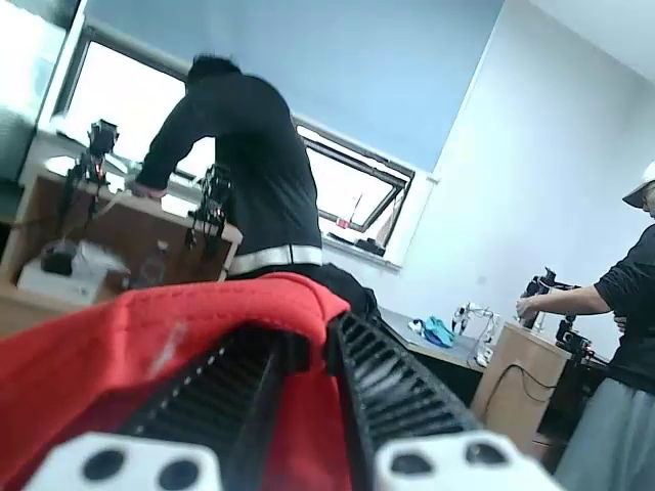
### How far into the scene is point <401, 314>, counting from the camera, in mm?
Estimated at 2502 millimeters.

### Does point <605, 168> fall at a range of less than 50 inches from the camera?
No

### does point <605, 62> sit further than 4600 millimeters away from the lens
No

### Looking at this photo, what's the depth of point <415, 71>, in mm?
About 2291 millimeters.

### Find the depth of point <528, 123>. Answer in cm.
It's about 253.9 centimeters away.

